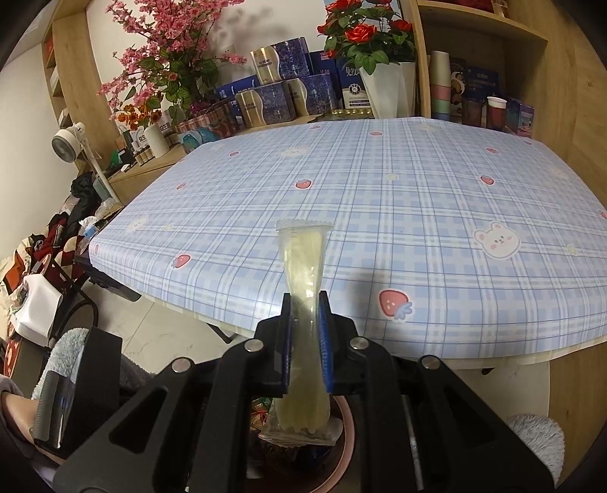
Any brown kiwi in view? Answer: No
